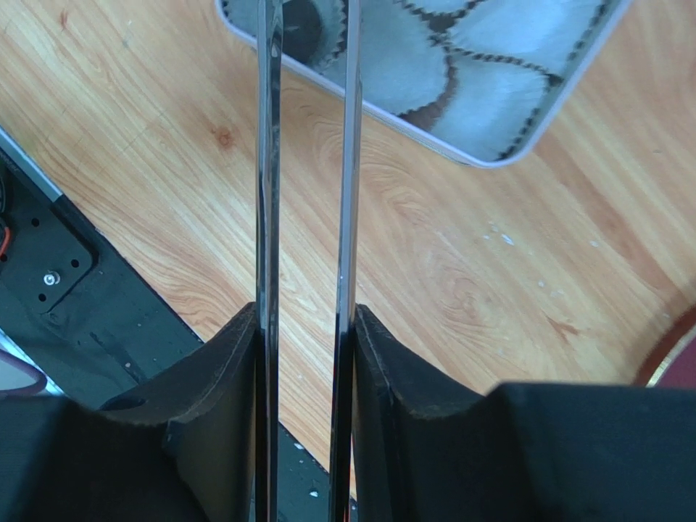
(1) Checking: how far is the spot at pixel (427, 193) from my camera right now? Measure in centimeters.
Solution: 31
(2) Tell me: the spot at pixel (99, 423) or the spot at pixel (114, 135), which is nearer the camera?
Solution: spot at pixel (99, 423)
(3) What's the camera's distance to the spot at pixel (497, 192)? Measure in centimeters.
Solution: 31
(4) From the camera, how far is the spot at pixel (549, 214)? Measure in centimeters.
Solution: 31
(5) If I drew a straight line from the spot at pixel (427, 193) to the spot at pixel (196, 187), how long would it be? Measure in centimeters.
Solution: 16
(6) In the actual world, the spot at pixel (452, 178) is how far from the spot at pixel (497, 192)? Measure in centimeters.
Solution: 3
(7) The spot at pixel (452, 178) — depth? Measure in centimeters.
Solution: 31
